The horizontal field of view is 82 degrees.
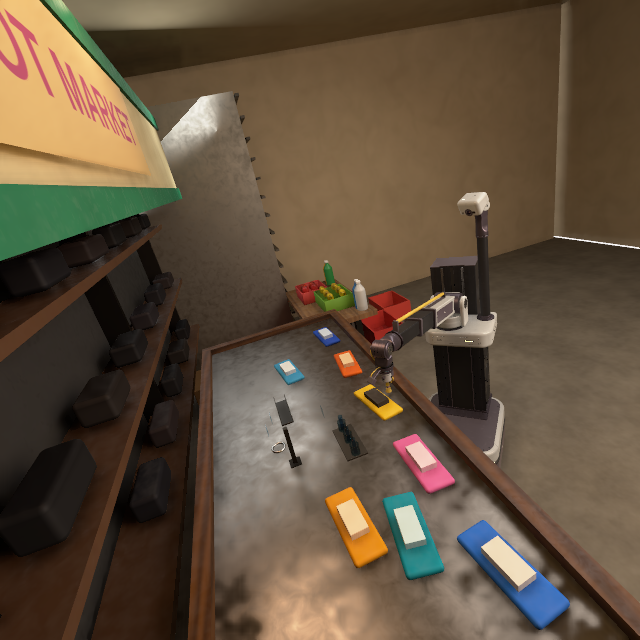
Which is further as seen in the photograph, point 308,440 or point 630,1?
point 630,1

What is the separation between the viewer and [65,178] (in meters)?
0.860

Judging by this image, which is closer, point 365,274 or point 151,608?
point 151,608

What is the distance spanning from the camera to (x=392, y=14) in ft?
12.625

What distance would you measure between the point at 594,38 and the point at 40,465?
22.651 feet

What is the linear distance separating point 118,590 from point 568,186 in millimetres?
6949

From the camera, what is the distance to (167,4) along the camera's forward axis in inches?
102.93

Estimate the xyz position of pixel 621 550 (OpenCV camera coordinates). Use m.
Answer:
(1.398, 1.069, 1.708)

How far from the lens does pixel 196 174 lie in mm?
3638

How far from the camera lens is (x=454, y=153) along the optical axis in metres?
5.127

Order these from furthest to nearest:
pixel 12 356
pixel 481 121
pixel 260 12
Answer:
pixel 481 121 → pixel 260 12 → pixel 12 356

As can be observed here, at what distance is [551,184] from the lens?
5715 mm

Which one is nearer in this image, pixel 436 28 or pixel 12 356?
pixel 12 356

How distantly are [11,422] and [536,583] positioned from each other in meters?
1.542

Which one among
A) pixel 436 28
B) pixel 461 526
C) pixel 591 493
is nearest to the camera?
pixel 461 526

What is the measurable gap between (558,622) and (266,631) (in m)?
0.720

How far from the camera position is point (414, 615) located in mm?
939

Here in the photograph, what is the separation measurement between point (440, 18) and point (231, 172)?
10.395 ft

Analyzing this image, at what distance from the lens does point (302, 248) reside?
498.0 cm

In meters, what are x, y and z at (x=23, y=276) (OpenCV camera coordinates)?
(-0.886, -0.130, 1.101)

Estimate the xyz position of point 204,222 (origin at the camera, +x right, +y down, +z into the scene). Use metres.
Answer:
(-1.191, -1.006, 3.800)

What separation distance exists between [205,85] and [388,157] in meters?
2.368

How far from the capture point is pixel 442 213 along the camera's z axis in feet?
17.628
